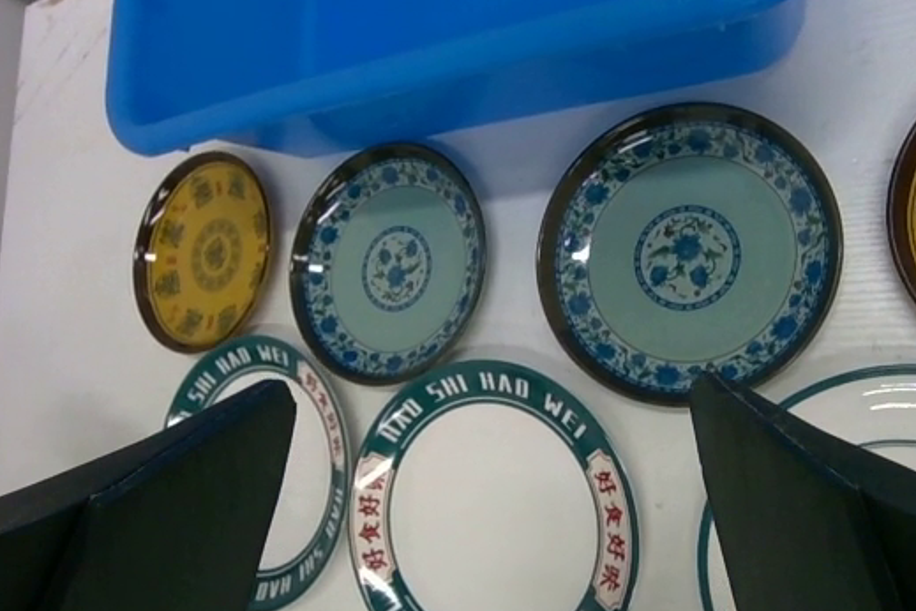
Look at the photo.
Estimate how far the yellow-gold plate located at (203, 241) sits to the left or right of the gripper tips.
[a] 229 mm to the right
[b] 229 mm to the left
b
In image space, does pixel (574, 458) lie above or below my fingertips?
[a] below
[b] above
a
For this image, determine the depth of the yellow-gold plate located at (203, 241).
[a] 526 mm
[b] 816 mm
a
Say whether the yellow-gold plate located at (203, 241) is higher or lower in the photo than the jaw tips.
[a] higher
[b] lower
a
